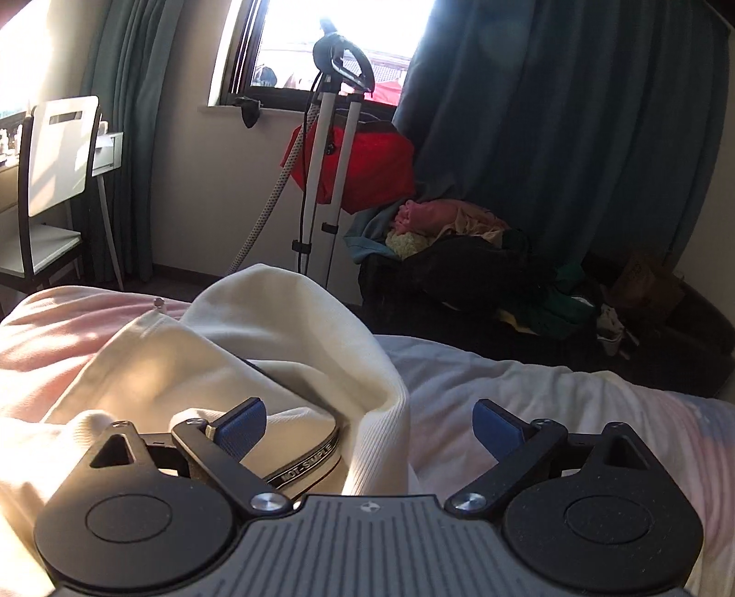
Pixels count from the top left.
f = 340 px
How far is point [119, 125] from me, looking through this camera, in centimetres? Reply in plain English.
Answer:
In camera coordinates, point [119, 125] has a depth of 101.1 centimetres.
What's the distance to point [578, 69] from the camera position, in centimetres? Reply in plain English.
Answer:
The depth of point [578, 69] is 85.5 centimetres.
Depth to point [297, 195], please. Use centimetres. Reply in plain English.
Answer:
In this image, the depth of point [297, 195] is roughly 127.7 centimetres.
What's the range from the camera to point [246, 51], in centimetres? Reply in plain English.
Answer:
Along the camera's viewing axis, point [246, 51] is 108.8 centimetres out.
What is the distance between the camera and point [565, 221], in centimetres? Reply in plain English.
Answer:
Point [565, 221] is at a depth of 115.7 centimetres.
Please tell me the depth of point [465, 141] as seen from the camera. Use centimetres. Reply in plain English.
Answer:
In this image, the depth of point [465, 141] is roughly 105.6 centimetres.
